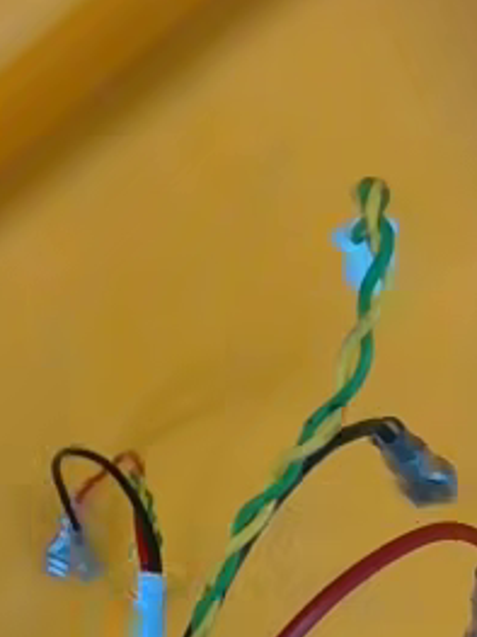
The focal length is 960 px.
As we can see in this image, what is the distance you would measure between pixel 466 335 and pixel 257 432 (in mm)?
55

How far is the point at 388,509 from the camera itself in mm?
241

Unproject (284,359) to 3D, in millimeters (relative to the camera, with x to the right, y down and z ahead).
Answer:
(11, 10, 233)

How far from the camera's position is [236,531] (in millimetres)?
240

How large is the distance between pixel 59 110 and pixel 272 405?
0.09 m

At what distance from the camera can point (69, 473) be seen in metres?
0.23

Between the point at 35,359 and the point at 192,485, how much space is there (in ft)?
0.16

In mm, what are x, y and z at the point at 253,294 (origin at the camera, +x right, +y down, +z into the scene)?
(3, -5, 230)

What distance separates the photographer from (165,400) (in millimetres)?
233

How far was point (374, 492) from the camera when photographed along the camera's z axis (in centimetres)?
24.0

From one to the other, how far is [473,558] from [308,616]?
4.5 centimetres

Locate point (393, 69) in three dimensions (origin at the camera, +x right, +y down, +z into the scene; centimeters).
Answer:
(3.4, -5.4, 22.2)

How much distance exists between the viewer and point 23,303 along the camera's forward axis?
8.95 inches

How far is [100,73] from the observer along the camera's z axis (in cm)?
21.7

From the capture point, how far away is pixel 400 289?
231mm

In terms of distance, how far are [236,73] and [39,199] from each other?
52 mm

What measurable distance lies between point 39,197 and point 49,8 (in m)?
0.07

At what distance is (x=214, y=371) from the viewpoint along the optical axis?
23.2 centimetres
